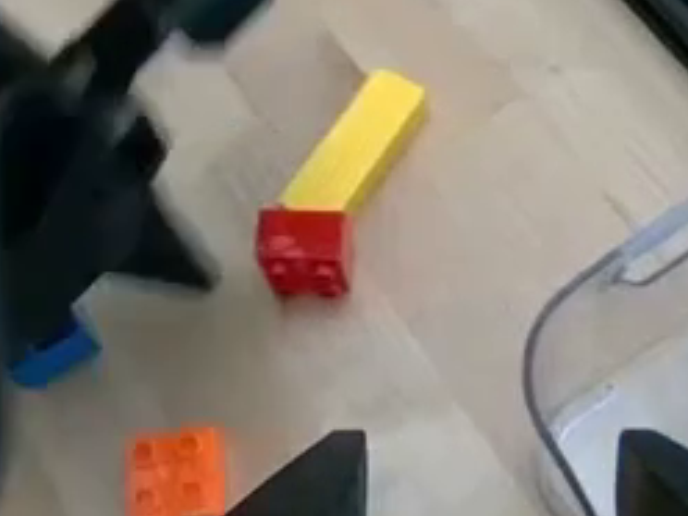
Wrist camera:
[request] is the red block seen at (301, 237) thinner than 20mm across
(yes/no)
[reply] no
